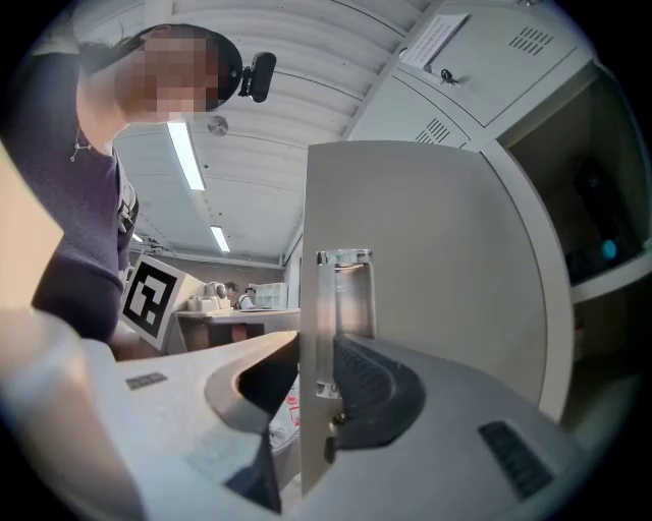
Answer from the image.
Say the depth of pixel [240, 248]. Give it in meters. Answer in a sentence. From where the picture was taken, pixel [240, 248] is about 4.06m away.
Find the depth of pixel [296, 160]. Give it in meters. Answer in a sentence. In this image, the depth of pixel [296, 160] is roughly 1.67m.
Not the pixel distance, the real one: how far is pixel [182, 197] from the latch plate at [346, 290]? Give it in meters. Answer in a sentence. The Euclidean distance from pixel [182, 197] to the latch plate at [346, 290] measures 3.19m.
